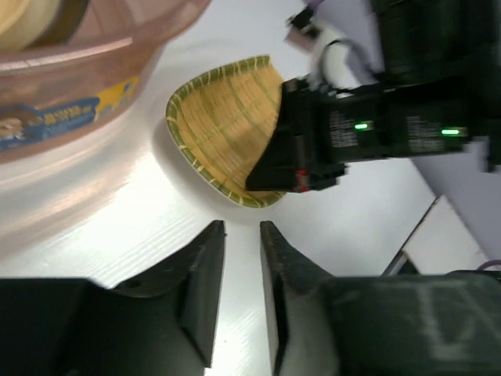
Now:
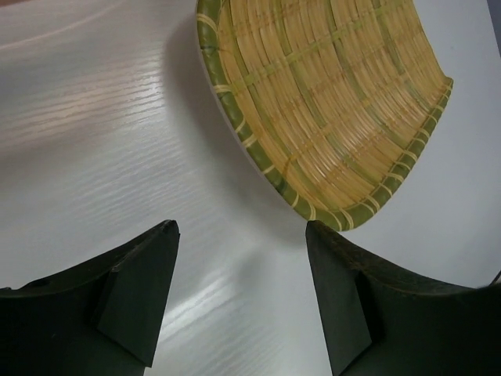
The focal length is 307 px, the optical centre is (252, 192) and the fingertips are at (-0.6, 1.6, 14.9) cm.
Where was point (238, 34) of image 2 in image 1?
[188, 121]
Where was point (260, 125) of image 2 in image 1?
[207, 162]
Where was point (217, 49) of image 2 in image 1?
[178, 130]
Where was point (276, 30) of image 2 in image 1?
[209, 115]
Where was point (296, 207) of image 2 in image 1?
[230, 197]
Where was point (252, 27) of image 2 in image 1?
[195, 116]
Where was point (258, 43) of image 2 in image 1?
[200, 123]
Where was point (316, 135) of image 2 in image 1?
[242, 164]
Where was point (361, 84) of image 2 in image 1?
[265, 133]
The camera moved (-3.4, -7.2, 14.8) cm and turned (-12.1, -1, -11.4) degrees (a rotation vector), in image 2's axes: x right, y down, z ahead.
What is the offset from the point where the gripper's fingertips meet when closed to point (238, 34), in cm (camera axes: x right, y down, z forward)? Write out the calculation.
Same point in image 1: (188, 121)
Lens distortion: small
Corrected for the turn = (188, 121) rotated by (12.1, 1, 11.4) degrees = (212, 37)
Parallax in x = 212 - 238 = -26 px
Pixels from centre = 212 - 252 = -40 px
Depth = (focal length * move right - pixels from centre * move ahead) / parallax = (307 * (-3.4) - (-40) * 14.8) / (-26) = (-1043.8 - (-592)) / (-26) = -451.8 / (-26) = 17.4 cm
Right of the camera = (x - centre x) * depth / focal length = (238 - 252) * 17.4 / 307 = -0.8 cm
Down from the camera = (y - centre y) * depth / focal length = (34 - 192) * 17.4 / 307 = -9.0 cm
From the fingertips = (right, down, depth) - fingertips = (-0.8, -9.0, 17.4) - (-0.6, 1.6, 14.9) = (-0.2, -10.6, 2.5) cm
Would the fingertips close on that exact spot? no
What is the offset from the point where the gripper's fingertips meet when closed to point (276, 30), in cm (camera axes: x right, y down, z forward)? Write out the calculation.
Same point in image 1: (209, 115)
Lens distortion: small
Corrected for the turn = (209, 115) rotated by (12.1, 1, 11.4) degrees = (235, 34)
Parallax in x = 235 - 276 = -41 px
Pixels from centre = 235 - 252 = -17 px
Depth = (focal length * move right - pixels from centre * move ahead) / parallax = (307 * (-3.4) - (-17) * 14.8) / (-41) = (-1043.8 - (-251.6)) / (-41) = -792.2 / (-41) = 19.3 cm
Right of the camera = (x - centre x) * depth / focal length = (276 - 252) * 19.3 / 307 = 1.5 cm
Down from the camera = (y - centre y) * depth / focal length = (30 - 192) * 19.3 / 307 = -10.2 cm
From the fingertips = (right, down, depth) - fingertips = (1.5, -10.2, 19.3) - (-0.6, 1.6, 14.9) = (2.1, -11.8, 4.4) cm
Would the fingertips close on that exact spot? no
